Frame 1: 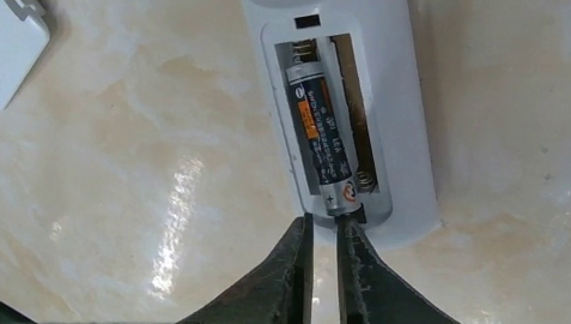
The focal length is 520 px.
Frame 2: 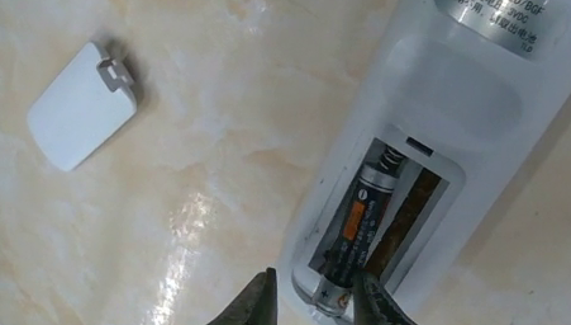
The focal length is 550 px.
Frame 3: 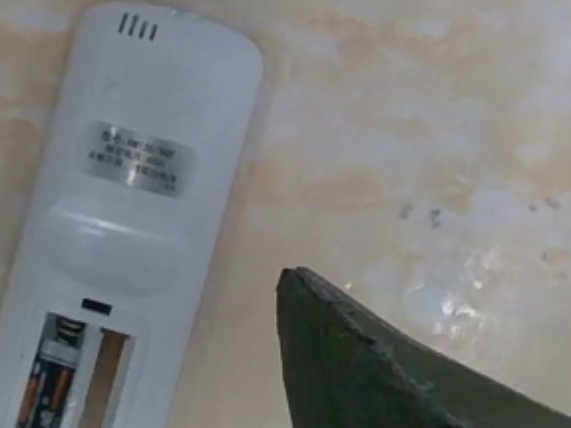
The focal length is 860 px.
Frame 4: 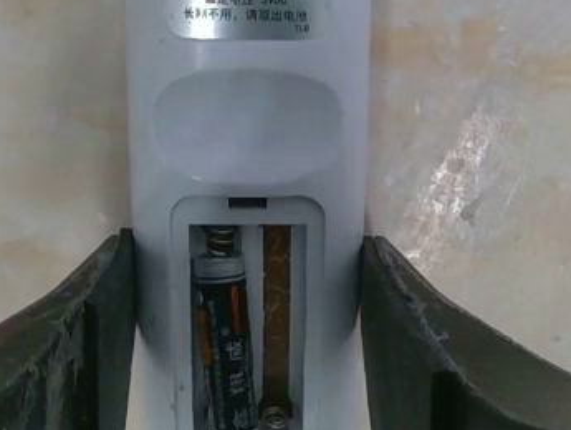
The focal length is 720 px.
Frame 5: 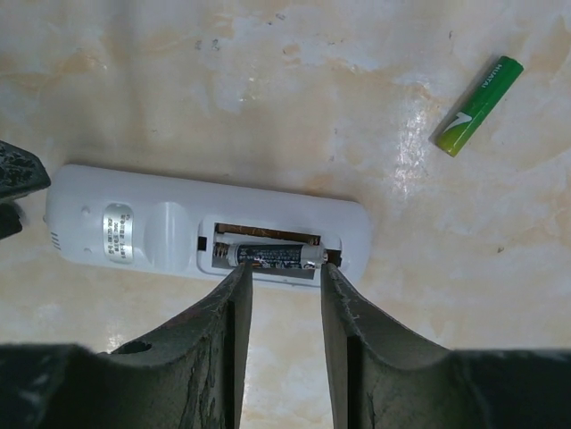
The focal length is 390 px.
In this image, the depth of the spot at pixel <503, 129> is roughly 6.5 in.
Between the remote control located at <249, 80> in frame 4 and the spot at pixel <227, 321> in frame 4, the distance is 1.7 in.
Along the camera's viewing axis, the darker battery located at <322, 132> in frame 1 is 5.4 in out.
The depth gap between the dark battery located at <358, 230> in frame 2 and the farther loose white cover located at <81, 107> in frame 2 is 2.2 in.
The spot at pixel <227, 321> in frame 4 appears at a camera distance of 5.3 in.
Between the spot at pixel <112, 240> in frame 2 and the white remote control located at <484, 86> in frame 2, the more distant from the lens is the spot at pixel <112, 240> in frame 2.
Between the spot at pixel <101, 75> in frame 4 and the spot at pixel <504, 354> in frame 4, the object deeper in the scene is the spot at pixel <101, 75> in frame 4.
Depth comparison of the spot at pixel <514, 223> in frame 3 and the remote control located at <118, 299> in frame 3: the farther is the spot at pixel <514, 223> in frame 3.
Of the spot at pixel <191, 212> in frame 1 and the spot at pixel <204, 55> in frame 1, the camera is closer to the spot at pixel <204, 55> in frame 1.
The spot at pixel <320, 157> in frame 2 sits 6.6 in from the camera.
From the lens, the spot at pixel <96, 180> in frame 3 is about 7.5 in away.
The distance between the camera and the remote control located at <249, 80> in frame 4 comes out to 4.8 in.
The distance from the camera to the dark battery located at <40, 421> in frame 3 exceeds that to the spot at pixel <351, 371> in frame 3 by 3.3 in.
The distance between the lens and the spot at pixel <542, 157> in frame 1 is 5.5 in.
